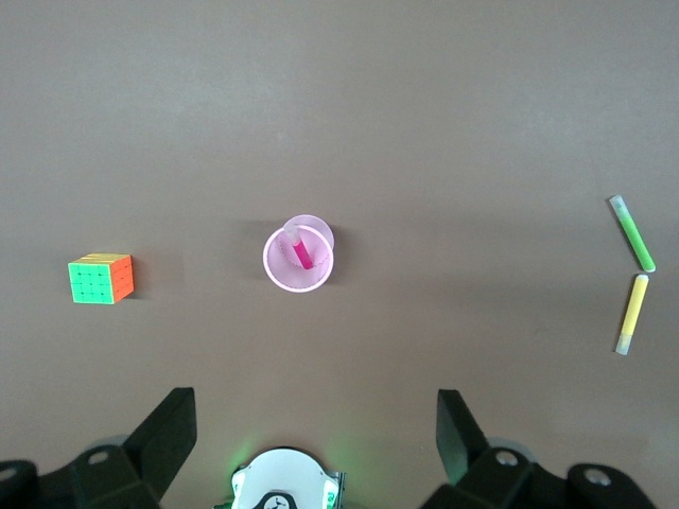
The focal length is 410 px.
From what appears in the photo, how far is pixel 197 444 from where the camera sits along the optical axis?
2.383 ft

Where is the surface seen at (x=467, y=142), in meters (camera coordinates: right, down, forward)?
(0.177, -0.165, 0.581)

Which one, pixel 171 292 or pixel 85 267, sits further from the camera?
pixel 171 292

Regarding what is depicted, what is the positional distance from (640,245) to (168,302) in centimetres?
72.9

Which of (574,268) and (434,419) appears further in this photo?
(434,419)

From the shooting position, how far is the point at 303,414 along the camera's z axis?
0.703 meters

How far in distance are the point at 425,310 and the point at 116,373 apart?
531mm

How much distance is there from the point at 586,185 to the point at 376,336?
0.385 m

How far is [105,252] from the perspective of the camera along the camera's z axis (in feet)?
2.097

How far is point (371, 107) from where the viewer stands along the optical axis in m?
0.573

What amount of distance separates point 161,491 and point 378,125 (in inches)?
21.01

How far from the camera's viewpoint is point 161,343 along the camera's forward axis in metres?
0.677

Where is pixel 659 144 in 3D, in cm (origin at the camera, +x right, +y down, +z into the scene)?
(44.6, -16.1, 57.4)

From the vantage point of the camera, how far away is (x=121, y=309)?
26.10 inches

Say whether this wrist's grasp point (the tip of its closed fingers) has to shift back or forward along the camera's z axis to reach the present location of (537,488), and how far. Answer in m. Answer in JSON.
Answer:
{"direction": "back", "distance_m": 0.065}

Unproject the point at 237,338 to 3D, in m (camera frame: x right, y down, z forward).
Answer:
(-0.172, 0.130, 0.670)

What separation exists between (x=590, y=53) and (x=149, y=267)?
0.706 metres

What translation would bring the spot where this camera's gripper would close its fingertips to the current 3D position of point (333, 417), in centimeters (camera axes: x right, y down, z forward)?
(-0.5, 20.9, 53.8)

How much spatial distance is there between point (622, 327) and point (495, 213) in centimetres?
28.0

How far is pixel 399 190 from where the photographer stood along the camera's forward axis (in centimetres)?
60.1

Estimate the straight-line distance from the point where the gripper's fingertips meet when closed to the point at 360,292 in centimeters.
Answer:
48.1

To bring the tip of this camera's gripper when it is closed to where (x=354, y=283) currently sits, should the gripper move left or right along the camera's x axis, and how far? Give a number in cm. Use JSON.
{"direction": "right", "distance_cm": 2.9}

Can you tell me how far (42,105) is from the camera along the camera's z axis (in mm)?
585

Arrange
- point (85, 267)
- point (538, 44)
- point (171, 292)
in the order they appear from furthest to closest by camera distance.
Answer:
1. point (171, 292)
2. point (85, 267)
3. point (538, 44)

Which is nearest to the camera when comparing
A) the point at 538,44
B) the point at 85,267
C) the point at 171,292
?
the point at 538,44

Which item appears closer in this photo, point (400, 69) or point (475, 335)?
point (400, 69)

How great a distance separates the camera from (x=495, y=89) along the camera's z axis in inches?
22.12
